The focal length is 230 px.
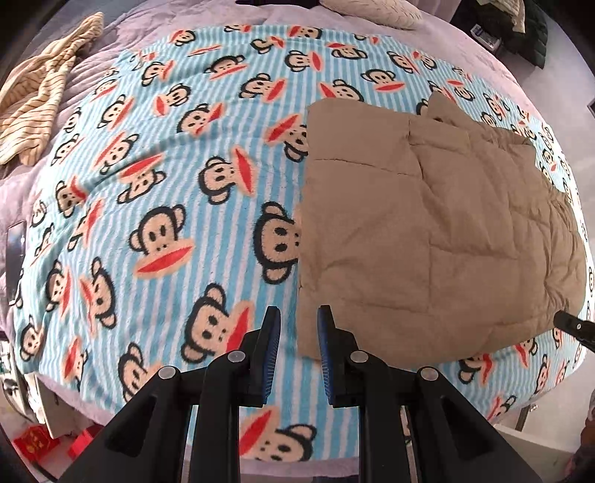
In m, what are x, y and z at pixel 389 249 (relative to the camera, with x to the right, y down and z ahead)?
(0.070, -0.004, 0.170)

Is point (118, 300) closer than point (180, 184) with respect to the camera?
Yes

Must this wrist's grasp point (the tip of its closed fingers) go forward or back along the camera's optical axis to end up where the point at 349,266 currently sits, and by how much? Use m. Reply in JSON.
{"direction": "forward", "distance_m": 0.045}

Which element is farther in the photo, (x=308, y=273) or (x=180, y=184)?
(x=180, y=184)

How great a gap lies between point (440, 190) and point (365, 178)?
71 mm

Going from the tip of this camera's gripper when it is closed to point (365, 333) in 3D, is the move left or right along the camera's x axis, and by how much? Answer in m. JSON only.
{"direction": "right", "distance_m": 0.052}

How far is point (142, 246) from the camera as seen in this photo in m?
0.208

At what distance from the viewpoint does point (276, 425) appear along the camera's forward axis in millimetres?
158

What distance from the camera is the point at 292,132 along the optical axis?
0.263 meters

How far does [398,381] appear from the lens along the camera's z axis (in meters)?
0.066

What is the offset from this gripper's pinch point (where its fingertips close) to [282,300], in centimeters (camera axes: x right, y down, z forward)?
(-1.5, 0.7, 7.4)

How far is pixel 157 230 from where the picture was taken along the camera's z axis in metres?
0.215

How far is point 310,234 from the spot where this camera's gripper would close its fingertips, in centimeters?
7.2

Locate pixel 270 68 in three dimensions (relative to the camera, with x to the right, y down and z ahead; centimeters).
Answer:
(-5.0, -31.6, 29.6)

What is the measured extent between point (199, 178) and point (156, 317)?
0.158 m

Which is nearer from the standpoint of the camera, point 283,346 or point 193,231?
point 283,346

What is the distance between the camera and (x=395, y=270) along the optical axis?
170mm

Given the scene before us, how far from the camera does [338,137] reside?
0.616 ft

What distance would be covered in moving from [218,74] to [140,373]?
44.7 cm

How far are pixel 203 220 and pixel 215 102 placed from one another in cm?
19.5

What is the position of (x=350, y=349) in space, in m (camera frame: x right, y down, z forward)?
(0.020, 0.038, 0.085)

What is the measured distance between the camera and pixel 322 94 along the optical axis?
0.948 feet

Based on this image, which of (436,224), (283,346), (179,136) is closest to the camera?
(436,224)

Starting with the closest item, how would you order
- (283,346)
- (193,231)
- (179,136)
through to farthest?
(283,346), (193,231), (179,136)

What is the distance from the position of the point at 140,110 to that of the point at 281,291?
0.385 m

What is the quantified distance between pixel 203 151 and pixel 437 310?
0.304m

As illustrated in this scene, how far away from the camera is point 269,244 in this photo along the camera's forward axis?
0.719 feet
